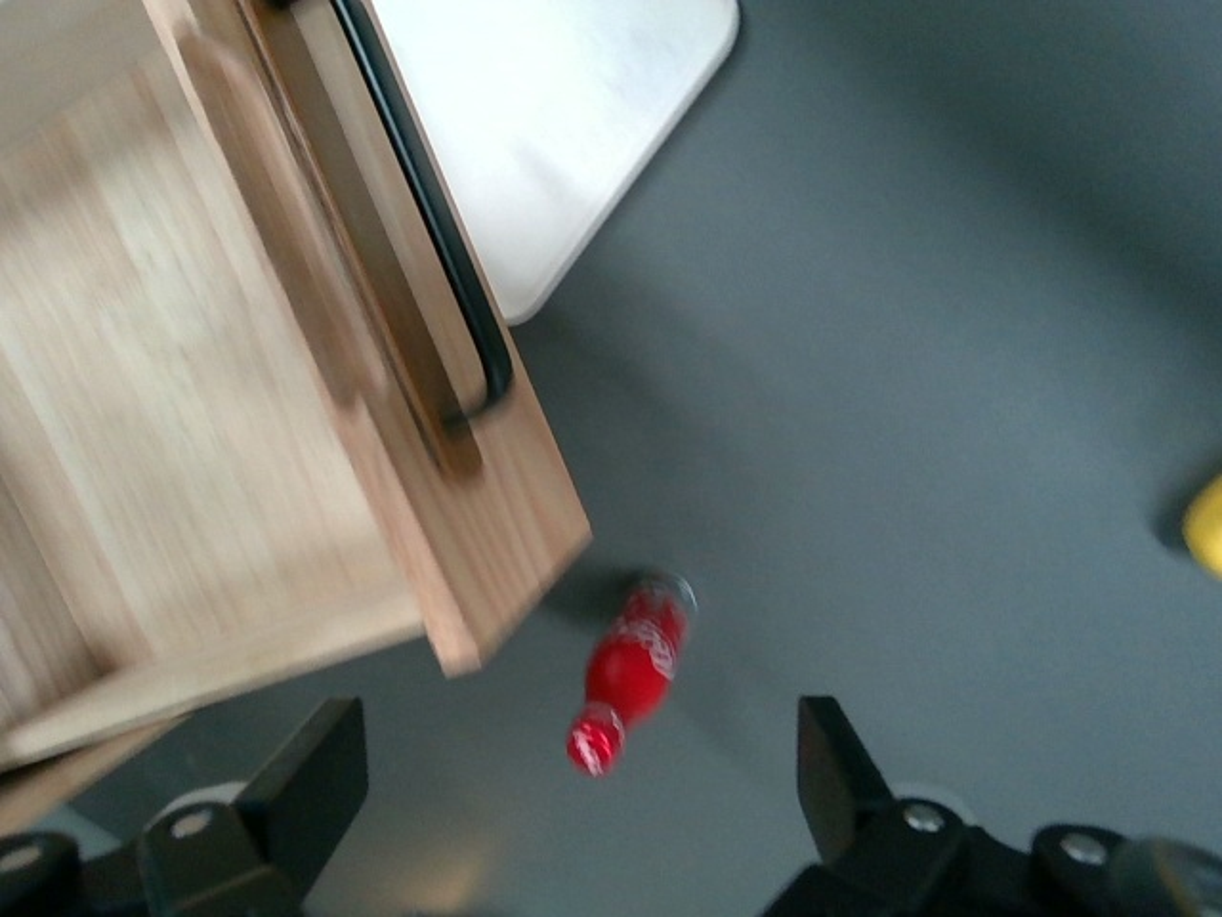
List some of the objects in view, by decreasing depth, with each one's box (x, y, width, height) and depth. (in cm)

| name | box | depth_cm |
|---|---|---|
| white board | [372, 0, 367, 323] | 50.0 |
| red soda bottle | [567, 573, 130, 203] | 44.2 |
| wooden drawer | [0, 0, 588, 770] | 34.3 |

